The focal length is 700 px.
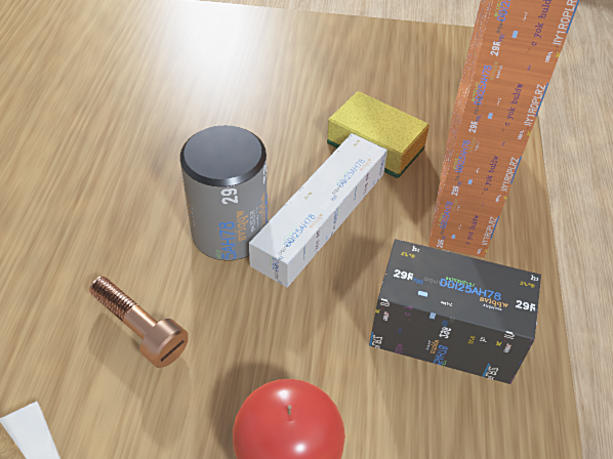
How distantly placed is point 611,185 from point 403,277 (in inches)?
51.74

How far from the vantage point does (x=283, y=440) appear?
18.72 inches

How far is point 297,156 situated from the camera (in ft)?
2.472

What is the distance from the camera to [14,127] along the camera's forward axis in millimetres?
769

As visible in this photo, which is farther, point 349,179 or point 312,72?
point 312,72

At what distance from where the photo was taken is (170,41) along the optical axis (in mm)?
877

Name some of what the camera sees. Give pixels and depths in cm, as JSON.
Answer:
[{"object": "sponge", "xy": [379, 130], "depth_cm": 72.9}, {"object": "box", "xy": [317, 210], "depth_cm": 65.6}, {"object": "can", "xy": [225, 190], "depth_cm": 58.2}]

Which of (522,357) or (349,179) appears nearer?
(522,357)

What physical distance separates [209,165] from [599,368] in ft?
3.527

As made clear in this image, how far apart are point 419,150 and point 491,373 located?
0.875 ft

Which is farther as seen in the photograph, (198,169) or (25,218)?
(25,218)

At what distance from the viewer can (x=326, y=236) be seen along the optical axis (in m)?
0.671

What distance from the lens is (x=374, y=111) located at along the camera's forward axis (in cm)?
74.9

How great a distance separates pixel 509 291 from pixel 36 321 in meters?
0.403

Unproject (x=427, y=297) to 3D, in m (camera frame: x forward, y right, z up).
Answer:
(0.552, 0.095, -0.053)

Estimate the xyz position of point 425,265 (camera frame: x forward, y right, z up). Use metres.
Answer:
(0.572, 0.097, -0.030)

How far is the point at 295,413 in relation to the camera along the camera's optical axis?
1.591 ft

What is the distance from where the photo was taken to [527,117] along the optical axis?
1.765 ft
